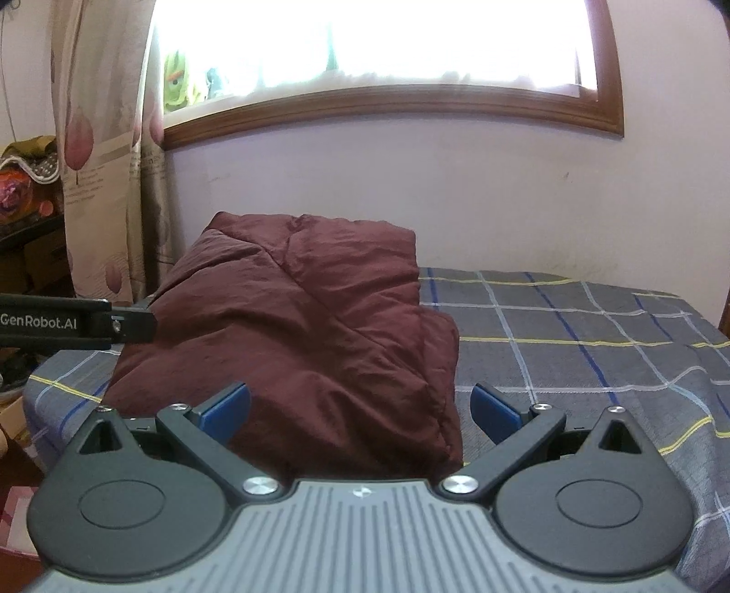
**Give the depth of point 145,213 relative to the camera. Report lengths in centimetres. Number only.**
65.3

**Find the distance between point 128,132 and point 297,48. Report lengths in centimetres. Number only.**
43.7

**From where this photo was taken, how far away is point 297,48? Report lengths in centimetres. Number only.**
62.5

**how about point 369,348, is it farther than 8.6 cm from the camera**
yep

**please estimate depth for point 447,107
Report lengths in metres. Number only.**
0.563

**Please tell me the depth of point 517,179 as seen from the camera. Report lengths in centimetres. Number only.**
59.3

